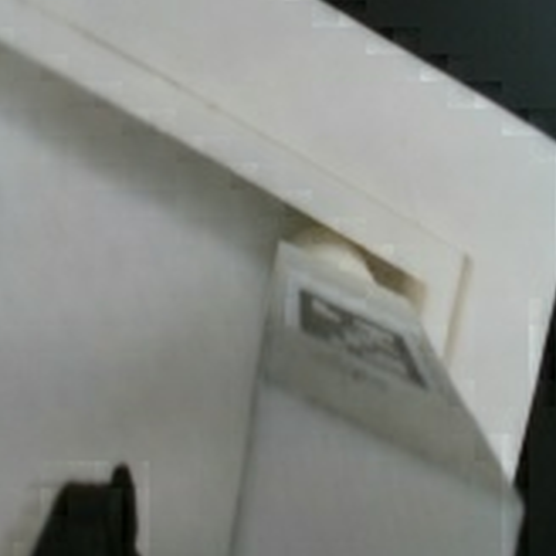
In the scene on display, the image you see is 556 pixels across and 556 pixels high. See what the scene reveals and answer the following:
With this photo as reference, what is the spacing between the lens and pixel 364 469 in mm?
62

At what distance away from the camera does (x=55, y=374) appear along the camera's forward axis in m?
0.156

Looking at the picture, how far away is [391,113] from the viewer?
119mm

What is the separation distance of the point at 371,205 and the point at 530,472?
7.6 cm

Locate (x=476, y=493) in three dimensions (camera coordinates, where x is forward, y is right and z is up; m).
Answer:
(0.061, 0.023, -0.014)

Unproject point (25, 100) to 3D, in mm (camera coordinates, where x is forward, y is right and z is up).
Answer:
(148, -67, 27)

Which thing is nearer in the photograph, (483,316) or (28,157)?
(483,316)

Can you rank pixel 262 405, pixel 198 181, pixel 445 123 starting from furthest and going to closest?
pixel 198 181 → pixel 445 123 → pixel 262 405

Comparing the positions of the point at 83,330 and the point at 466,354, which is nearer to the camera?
the point at 466,354

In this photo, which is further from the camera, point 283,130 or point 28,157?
point 28,157

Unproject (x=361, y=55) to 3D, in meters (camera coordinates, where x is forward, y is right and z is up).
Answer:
(0.118, 0.019, 0.028)

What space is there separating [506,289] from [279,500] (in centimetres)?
8.1

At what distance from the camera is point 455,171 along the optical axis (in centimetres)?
12.0

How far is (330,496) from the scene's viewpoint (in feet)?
0.204

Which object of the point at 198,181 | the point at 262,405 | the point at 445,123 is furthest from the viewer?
the point at 198,181

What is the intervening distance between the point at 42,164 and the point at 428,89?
10.3 centimetres

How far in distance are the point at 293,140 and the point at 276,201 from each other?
27 mm

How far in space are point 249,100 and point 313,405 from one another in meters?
0.067

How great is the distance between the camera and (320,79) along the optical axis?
0.119 meters

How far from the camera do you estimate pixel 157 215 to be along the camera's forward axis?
0.491 ft

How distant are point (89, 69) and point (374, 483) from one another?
89 millimetres

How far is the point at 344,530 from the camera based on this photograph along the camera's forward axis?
0.063m

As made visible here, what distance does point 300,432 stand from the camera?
6.2 centimetres
